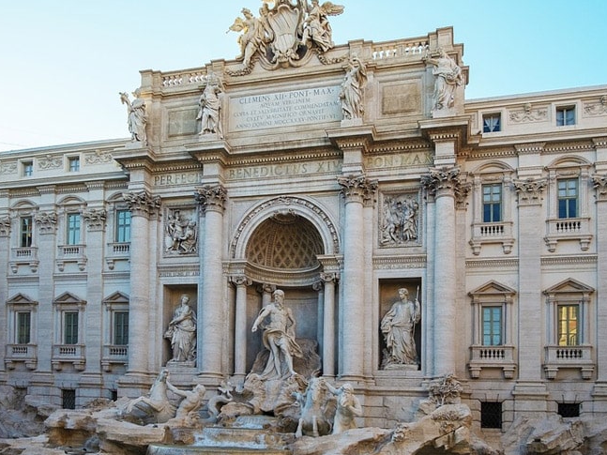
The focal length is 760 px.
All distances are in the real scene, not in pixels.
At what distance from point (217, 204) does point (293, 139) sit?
3.63 metres

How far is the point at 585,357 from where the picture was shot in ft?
80.2

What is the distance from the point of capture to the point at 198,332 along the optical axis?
89.6 feet

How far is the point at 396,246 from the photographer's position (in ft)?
85.1

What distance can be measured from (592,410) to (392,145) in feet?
35.3

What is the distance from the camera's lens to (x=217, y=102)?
27.9 meters

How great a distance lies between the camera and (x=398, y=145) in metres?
26.1

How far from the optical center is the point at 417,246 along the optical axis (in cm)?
2565

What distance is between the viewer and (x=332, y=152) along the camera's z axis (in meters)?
26.7

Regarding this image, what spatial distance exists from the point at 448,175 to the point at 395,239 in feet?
9.36

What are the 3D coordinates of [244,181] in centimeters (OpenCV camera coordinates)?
(-216, -168, 2772)

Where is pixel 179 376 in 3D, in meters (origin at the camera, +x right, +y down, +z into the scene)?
(-4.49, 5.41, 27.33)

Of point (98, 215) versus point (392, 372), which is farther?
point (98, 215)

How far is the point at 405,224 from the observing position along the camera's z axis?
2598 cm

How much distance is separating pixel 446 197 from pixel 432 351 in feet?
16.6

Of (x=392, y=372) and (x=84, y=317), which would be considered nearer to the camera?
(x=392, y=372)

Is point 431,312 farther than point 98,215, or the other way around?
point 98,215

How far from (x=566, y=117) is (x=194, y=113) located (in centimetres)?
1338

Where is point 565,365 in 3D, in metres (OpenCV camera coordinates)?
(8.43, 4.44, 24.54)

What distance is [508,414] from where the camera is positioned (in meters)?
24.7

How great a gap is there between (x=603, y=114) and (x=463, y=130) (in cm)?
471
